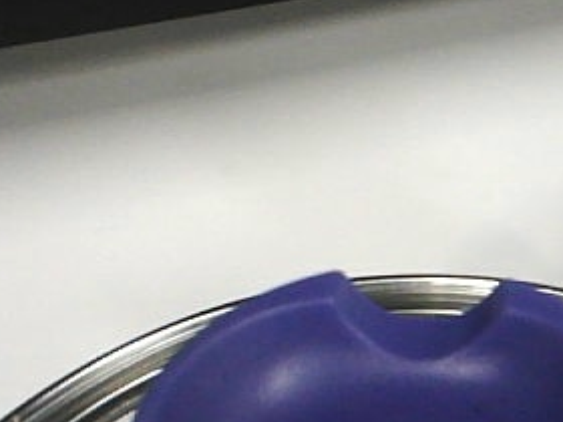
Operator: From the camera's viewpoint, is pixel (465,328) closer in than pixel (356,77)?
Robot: Yes.
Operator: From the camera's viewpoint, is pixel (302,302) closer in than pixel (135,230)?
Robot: Yes.
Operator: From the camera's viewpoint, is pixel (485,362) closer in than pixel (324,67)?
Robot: Yes.
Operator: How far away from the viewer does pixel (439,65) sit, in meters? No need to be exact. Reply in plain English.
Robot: Pixel (439,65) appears at a camera distance of 0.38 metres.
